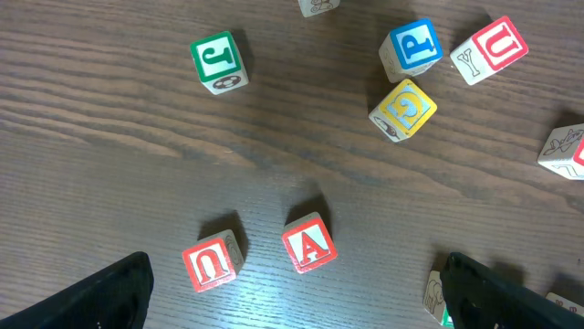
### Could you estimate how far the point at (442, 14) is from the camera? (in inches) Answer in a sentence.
The point at (442, 14) appears at a camera distance of 9.1in.

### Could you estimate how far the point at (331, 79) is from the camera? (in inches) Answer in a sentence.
The point at (331, 79) appears at a camera distance of 9.1in.

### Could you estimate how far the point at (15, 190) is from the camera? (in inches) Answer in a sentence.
The point at (15, 190) appears at a camera distance of 9.2in.

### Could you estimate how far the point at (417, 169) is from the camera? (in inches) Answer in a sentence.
The point at (417, 169) appears at a camera distance of 9.0in.

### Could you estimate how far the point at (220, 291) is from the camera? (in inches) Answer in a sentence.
The point at (220, 291) appears at a camera distance of 9.0in.

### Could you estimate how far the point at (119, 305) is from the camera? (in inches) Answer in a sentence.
The point at (119, 305) appears at a camera distance of 3.3in.

